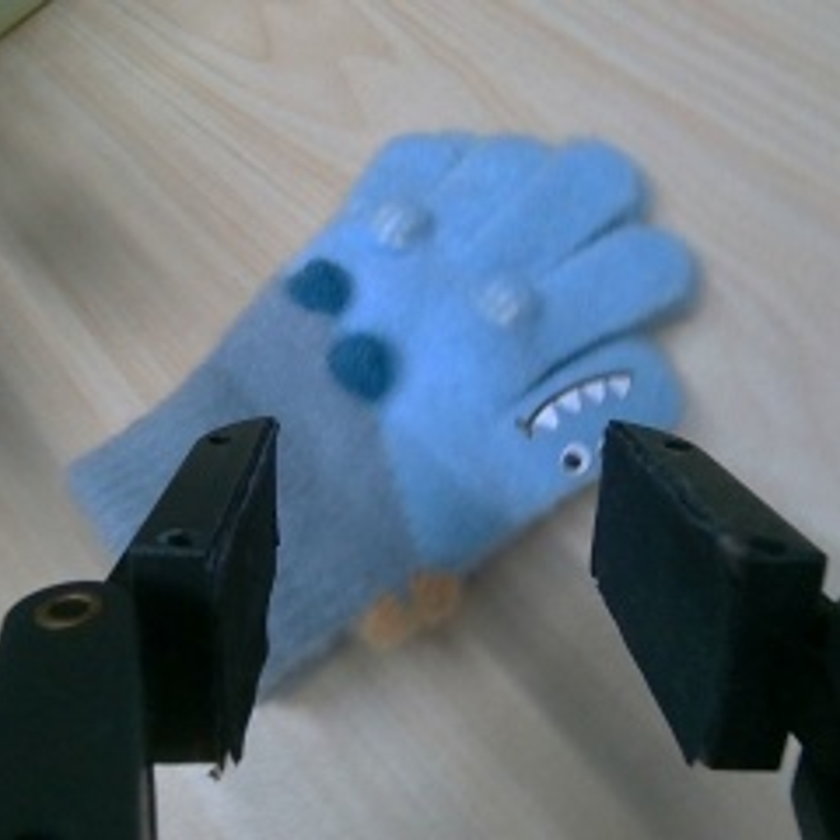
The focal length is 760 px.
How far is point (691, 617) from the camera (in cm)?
7.7
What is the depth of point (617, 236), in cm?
16.2
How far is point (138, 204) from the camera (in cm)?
21.0
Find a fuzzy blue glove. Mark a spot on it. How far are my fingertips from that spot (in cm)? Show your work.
Where the fingertips would meet: at (423, 464), depth ≈ 11.2 cm
Fuzzy blue glove: at (442, 355), depth ≈ 15.0 cm
Ahead = object depth − fingertip depth = 15.0 − 11.2 = 3.8 cm
Right of the fingertips ≈ 0.7 cm
Down from the fingertips ≈ -1.9 cm
Distance = √(ahead² + right² + down²) = √(3.8² + 0.7² + (-1.9)²) = 4.3 cm
